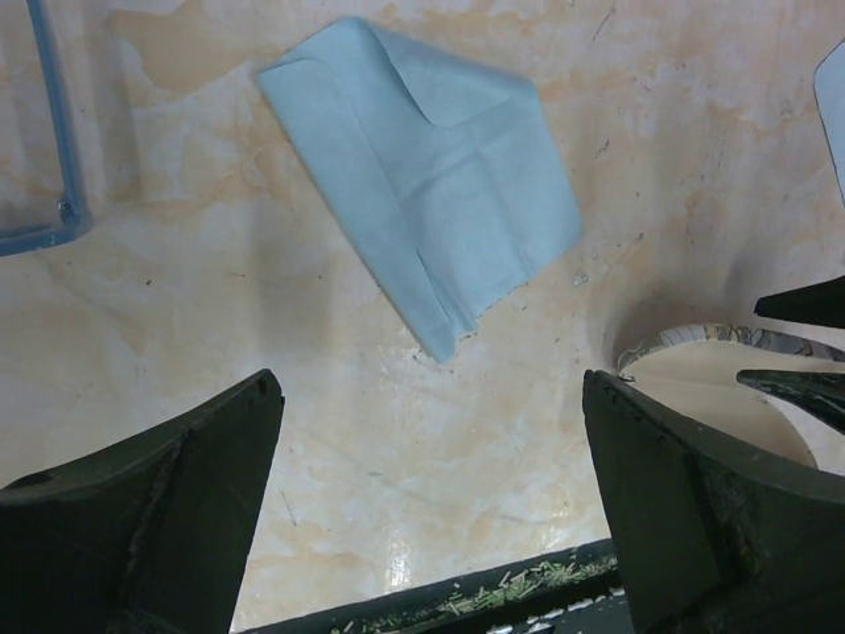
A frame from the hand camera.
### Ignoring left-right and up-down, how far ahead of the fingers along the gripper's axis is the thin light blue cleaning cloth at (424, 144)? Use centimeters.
11.3

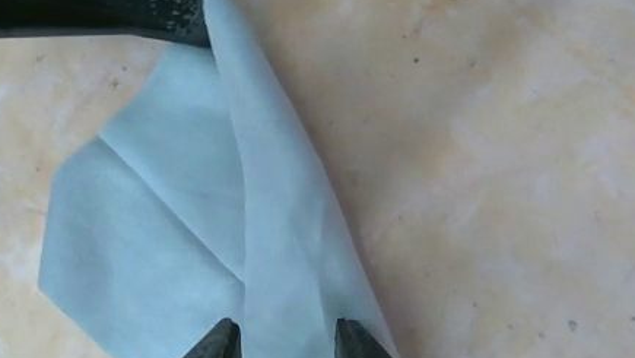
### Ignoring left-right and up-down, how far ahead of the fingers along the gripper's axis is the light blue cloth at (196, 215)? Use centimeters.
4.7

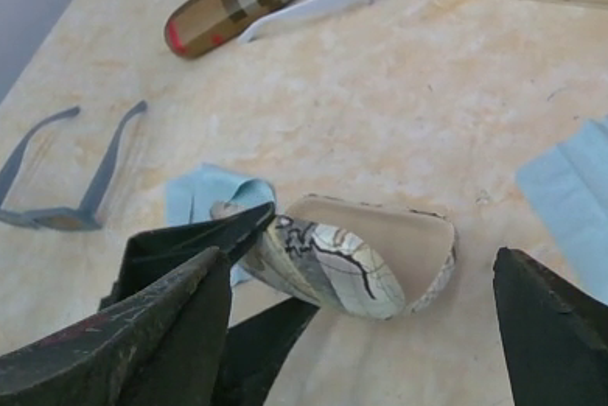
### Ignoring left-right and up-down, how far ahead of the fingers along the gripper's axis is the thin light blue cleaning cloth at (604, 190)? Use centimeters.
16.9

